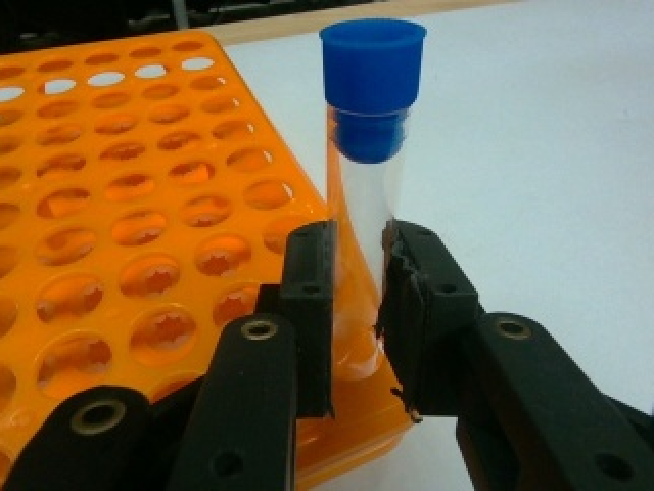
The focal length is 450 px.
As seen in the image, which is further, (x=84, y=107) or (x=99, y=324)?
(x=84, y=107)

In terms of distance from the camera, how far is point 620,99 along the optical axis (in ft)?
1.04

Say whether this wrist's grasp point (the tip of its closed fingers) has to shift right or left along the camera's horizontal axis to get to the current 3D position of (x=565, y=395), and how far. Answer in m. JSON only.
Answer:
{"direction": "right", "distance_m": 0.024}

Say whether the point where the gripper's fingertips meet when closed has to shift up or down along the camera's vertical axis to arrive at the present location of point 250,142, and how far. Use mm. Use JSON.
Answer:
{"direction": "up", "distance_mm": 50}

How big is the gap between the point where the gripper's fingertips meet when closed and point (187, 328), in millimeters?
49

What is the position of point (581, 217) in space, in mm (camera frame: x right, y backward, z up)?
(130, -229, 14)

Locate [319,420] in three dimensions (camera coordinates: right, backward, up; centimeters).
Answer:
(-0.2, -9.3, -3.7)

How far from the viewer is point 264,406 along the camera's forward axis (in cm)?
5.6

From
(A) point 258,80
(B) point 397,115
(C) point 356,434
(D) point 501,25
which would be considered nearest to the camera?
(B) point 397,115

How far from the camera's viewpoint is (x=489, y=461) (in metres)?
0.07

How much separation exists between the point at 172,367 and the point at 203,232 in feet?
0.16

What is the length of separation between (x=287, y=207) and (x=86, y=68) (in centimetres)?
14.9

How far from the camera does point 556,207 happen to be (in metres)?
0.23

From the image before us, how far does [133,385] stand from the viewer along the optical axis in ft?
0.35

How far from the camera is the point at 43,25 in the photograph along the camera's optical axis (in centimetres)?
159.2

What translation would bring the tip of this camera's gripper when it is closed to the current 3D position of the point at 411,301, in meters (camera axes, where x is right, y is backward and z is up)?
(0.008, 0.034, -0.002)

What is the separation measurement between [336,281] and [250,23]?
41.5 cm

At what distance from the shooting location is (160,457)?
6.2 centimetres

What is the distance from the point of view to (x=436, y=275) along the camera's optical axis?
3.13 inches

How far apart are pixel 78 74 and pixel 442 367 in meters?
0.23

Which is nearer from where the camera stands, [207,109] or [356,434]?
[356,434]

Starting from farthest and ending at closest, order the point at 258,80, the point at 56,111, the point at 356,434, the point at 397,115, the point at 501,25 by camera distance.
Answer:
the point at 501,25 > the point at 258,80 > the point at 56,111 > the point at 356,434 > the point at 397,115

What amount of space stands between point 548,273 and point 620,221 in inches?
2.37

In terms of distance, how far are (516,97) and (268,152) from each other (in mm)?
217

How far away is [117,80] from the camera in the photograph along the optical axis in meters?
0.22

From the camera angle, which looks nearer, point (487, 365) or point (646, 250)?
point (487, 365)

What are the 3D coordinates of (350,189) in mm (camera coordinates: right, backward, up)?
(4, -71, 9)
